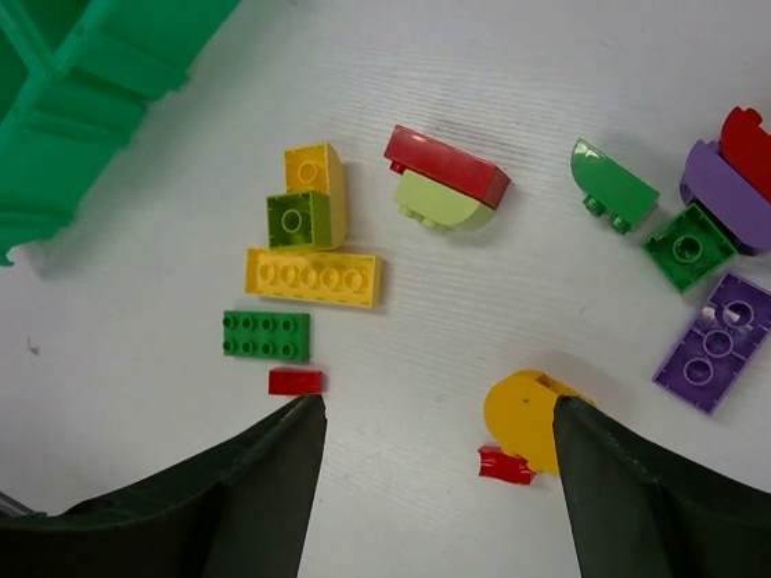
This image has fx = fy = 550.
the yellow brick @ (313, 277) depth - 35 centimetres
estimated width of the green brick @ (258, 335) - 3 centimetres
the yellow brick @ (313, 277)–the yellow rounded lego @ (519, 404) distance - 16 centimetres
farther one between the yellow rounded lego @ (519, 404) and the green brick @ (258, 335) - the green brick
